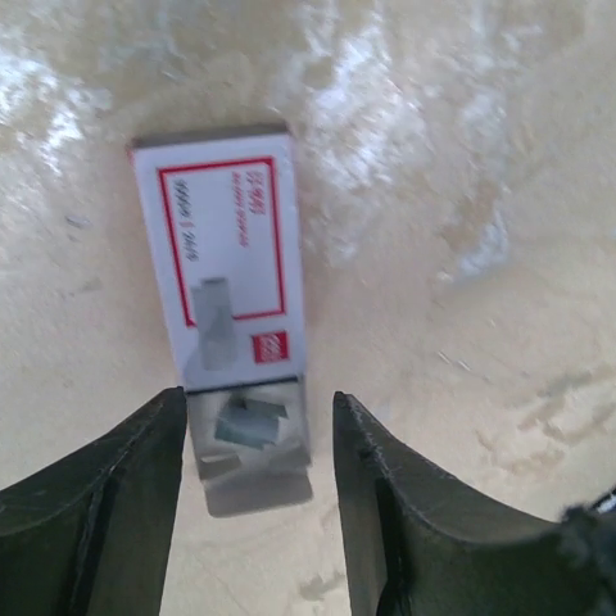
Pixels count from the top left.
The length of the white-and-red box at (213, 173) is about 6.9 cm.
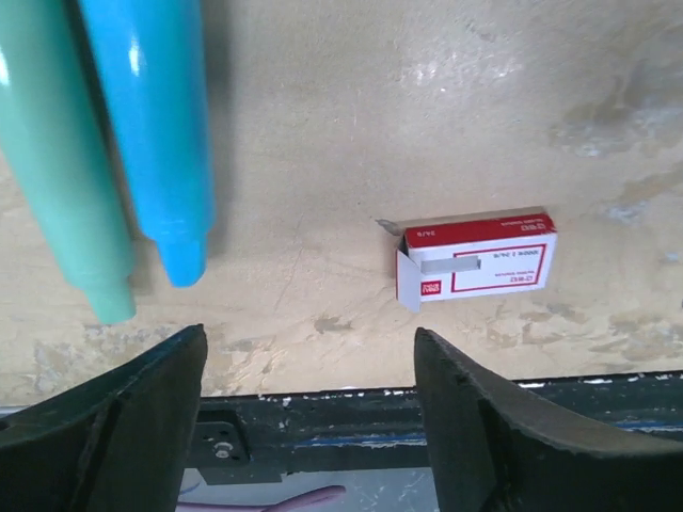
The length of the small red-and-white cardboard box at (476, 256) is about 7.4 cm.
